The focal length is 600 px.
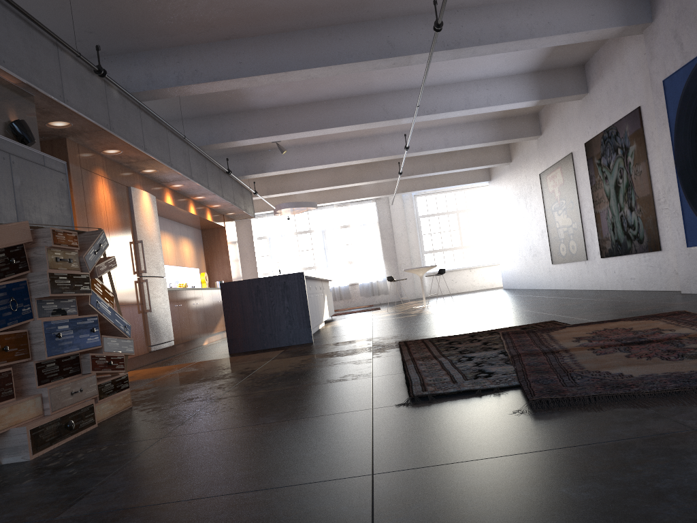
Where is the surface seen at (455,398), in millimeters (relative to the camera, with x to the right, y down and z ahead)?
(423, 638, 3120)

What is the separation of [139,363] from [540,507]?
7.31 m

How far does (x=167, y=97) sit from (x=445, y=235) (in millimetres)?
15234

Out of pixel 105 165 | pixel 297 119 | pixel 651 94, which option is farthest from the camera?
pixel 297 119

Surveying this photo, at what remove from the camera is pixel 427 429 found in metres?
2.55

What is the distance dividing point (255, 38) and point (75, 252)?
4699 mm

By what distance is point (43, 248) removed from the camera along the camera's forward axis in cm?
354

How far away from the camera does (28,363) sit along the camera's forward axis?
337cm

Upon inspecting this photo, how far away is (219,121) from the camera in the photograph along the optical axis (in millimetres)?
10493

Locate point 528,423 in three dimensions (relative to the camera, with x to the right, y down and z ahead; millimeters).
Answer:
(618, 597, 2412)

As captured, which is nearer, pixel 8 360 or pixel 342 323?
pixel 8 360

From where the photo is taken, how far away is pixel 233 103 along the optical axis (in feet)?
32.8

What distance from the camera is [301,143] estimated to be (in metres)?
13.2

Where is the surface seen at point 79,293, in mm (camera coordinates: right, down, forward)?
(-1867, 117, 3825)

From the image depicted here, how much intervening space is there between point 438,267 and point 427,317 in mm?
12042

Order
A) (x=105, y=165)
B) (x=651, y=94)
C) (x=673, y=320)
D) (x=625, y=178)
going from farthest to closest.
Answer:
(x=625, y=178)
(x=651, y=94)
(x=105, y=165)
(x=673, y=320)

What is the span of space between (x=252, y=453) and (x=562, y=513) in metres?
1.44

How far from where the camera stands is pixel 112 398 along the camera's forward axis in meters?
4.13

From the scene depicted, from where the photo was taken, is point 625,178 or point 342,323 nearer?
point 625,178

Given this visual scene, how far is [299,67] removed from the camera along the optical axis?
7.61 m

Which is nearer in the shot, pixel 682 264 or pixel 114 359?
pixel 114 359

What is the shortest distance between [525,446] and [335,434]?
0.92 meters

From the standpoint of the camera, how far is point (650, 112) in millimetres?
8458
